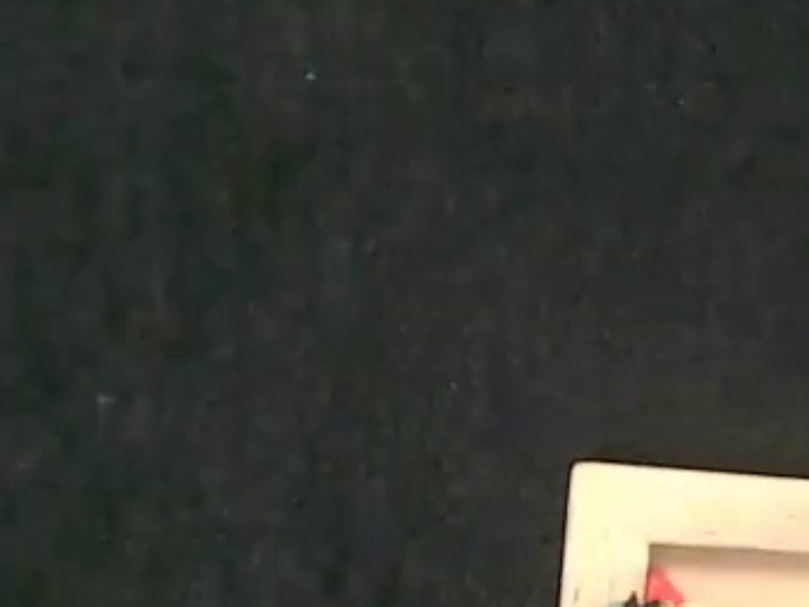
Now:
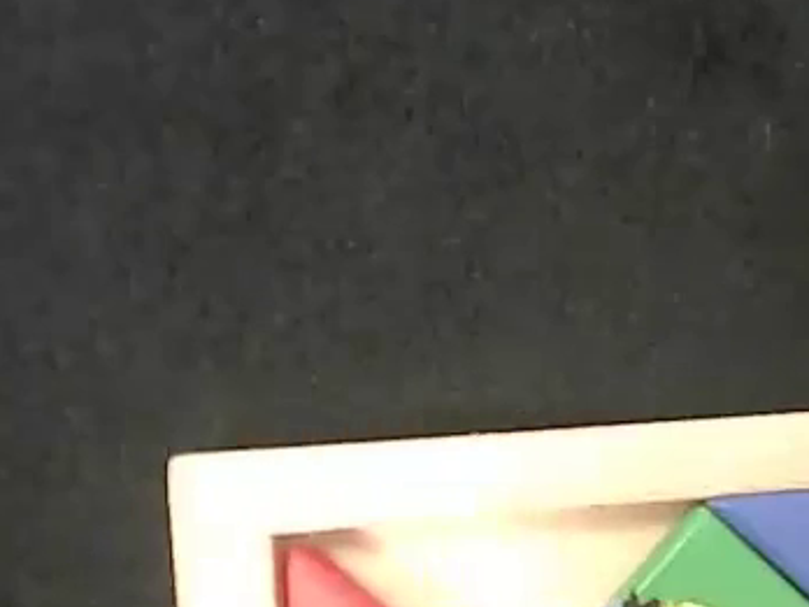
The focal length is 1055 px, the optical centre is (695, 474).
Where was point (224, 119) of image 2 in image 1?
[641, 179]
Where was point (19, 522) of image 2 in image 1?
[420, 503]
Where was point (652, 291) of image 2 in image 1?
out of view
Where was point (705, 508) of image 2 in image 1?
out of view
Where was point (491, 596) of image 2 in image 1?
out of view
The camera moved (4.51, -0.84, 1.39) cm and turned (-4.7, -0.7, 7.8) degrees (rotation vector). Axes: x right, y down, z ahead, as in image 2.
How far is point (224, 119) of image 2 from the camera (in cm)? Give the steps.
Same point in image 1: (641, 179)
Lens distortion: small
With the camera's turn undone = (641, 179) rotated by (4.7, 0.7, -7.8) degrees = (606, 93)
Parallax in x = 606 - 224 = 382 px
Pixels from centre = 606 - 695 = -89 px
Depth = (focal length * move right - pixels from centre * move ahead) / parallax = (1055 * 4.51 - (-89) * 1.39) / 382 = (4758.05 - (-123.71)) / 382 = 4881.76 / 382 = 12.8 cm
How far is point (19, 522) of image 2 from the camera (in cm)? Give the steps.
Same point in image 1: (420, 503)
Lens distortion: small
With the camera's turn undone = (420, 503) rotated by (4.7, 0.7, -7.8) degrees = (434, 453)
Parallax in x = 434 - 19 = 415 px
Pixels from centre = 434 - 695 = -261 px
Depth = (focal length * move right - pixels from centre * move ahead) / parallax = (1055 * 4.51 - (-261) * 1.39) / 415 = (4758.05 - (-362.79)) / 415 = 5120.84 / 415 = 12.3 cm
